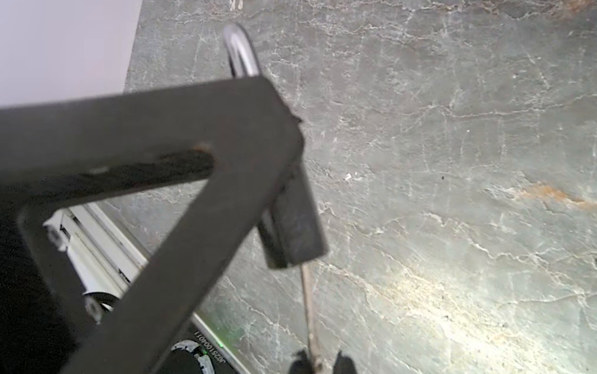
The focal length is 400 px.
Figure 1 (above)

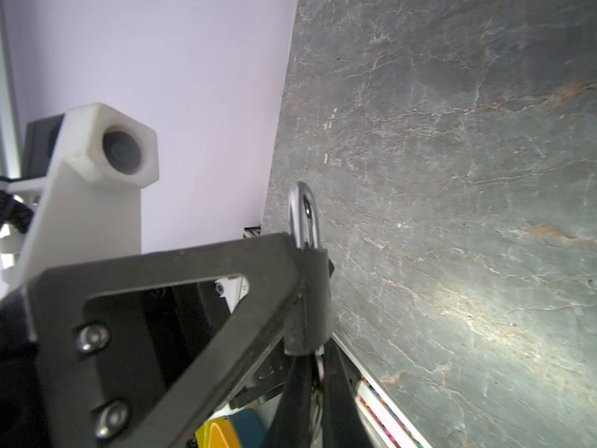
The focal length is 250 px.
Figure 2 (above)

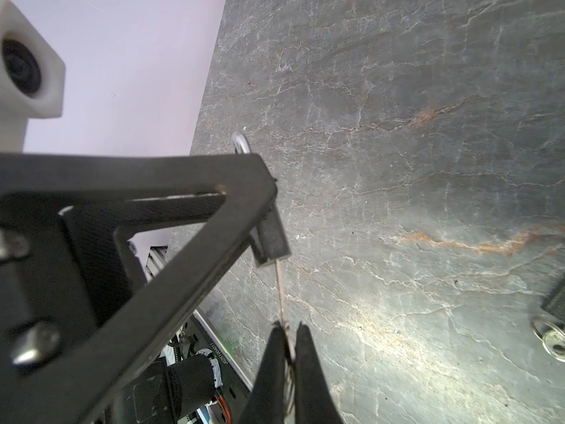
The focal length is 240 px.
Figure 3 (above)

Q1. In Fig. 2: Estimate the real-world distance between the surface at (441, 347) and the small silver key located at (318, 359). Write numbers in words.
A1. ten inches

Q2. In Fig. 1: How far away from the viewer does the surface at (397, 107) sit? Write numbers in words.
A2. eleven inches

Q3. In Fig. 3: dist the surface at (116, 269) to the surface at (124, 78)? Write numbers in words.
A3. eighteen inches

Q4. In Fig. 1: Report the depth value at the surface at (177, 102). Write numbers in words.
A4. three inches

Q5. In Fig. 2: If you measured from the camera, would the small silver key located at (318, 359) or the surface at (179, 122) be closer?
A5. the small silver key located at (318, 359)

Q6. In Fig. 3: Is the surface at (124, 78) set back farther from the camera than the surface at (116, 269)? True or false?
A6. true

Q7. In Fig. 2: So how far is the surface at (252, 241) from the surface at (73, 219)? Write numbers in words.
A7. four inches

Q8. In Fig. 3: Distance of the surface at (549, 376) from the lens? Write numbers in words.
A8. six inches

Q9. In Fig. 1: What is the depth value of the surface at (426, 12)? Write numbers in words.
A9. ten inches

